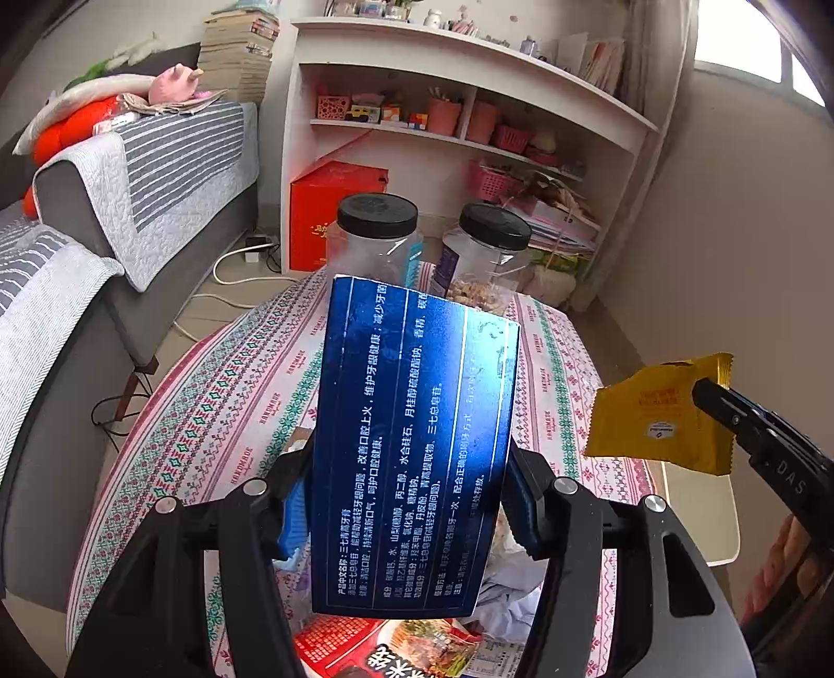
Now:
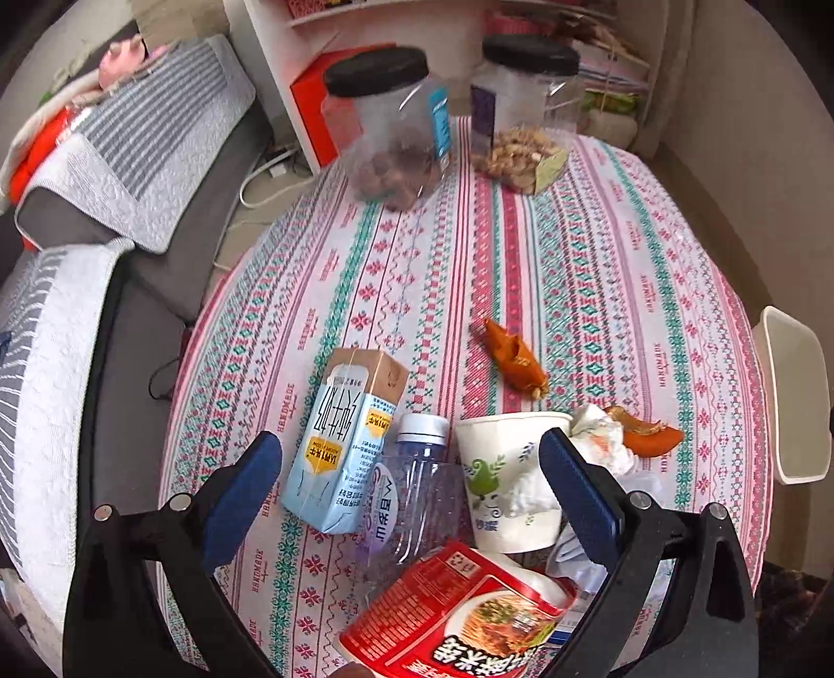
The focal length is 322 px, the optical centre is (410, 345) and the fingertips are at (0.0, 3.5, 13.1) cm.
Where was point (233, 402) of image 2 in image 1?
[193, 448]
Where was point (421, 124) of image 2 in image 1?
[398, 269]
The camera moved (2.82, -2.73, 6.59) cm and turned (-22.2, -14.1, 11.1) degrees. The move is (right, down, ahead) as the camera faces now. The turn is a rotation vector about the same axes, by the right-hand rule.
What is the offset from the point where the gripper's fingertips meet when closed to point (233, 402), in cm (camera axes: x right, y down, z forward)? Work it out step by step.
Same point in image 1: (193, 448)
Lens distortion: too large to triangulate
Estimated depth ≈ 25.1 cm
Right of the camera ≈ -15.8 cm
Down from the camera ≈ 5.1 cm
From the fingertips = (right, down, depth) - fingertips = (-15.8, 5.1, 25.1) - (0.0, 3.5, 13.1) = (-15.8, 1.6, 12.0) cm
Would closing now pinch that exact spot? no
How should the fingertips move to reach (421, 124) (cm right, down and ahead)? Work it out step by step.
Same point in image 1: (398, 269)
Lens distortion: too large to triangulate
Estimated depth ≈ 23.7 cm
Right of the camera ≈ 1.0 cm
Down from the camera ≈ -19.6 cm
From the fingertips = (right, down, depth) - fingertips = (1.0, -19.6, 23.7) - (0.0, 3.5, 13.1) = (1.0, -23.1, 10.6) cm
Would closing now pinch that exact spot? no
